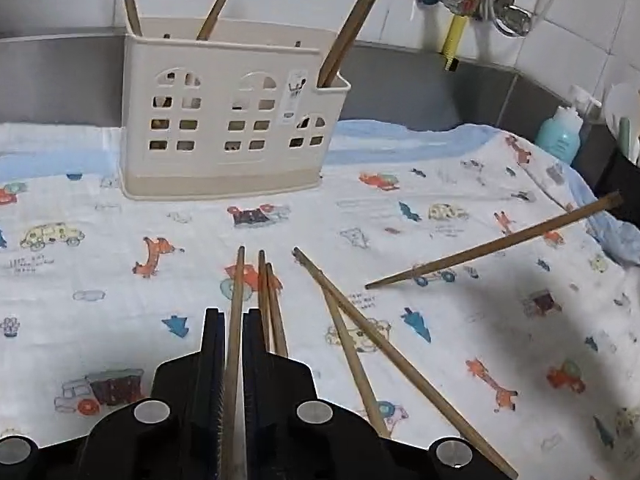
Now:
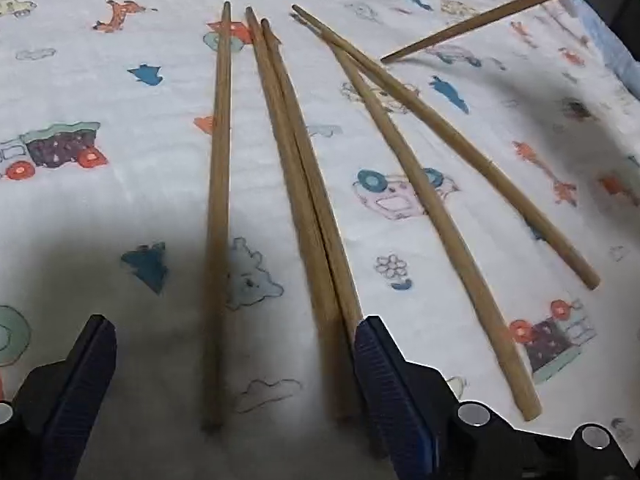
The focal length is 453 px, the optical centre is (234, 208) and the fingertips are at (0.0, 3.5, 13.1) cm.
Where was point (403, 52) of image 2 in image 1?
[383, 282]
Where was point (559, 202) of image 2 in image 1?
[498, 410]
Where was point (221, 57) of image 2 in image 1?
[233, 307]
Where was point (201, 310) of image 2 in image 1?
out of view
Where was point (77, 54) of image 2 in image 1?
[123, 299]
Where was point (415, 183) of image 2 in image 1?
[371, 416]
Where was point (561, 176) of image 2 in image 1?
[507, 384]
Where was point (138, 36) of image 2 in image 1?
[170, 282]
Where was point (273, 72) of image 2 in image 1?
[271, 323]
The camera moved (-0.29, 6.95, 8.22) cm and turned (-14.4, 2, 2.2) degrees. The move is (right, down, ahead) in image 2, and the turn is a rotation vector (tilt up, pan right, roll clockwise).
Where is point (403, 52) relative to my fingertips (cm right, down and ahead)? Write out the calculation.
Same point in image 1: (383, 282)
Lens distortion: too large to triangulate
Depth by eye ≈ 25.7 cm
Right of the camera ≈ 10.6 cm
Down from the camera ≈ -9.8 cm
From the fingertips = (right, down, depth) - fingertips = (10.6, -9.8, 25.7) - (0.0, 3.5, 13.1) = (10.6, -13.3, 12.6) cm
Is that point where the fingertips would close? no
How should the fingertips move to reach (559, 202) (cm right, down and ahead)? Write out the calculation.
Same point in image 1: (498, 410)
Lens distortion: noticeable, but triangulation still works here
With the camera's turn undone = (498, 410) rotated by (14.4, -2, -2.2) degrees = (464, 274)
Shift in x = 464 - 559 = -95 px
Pixels from centre = 464 - 234 = 230 px
Depth = (focal length · move right - pixels from centre · move ahead) / shift = (453 · (-0.29) - 230 · 8.22) / (-95) = (-131.37 - 1890.6) / (-95) = -2021.97 / (-95) = 21.3 cm
Right of the camera ≈ 18.9 cm
Down from the camera ≈ -0.4 cm
From the fingertips = (right, down, depth) - fingertips = (18.9, -0.4, 21.3) - (0.0, 3.5, 13.1) = (18.9, -3.9, 8.2) cm
Is that point where the fingertips would close? no
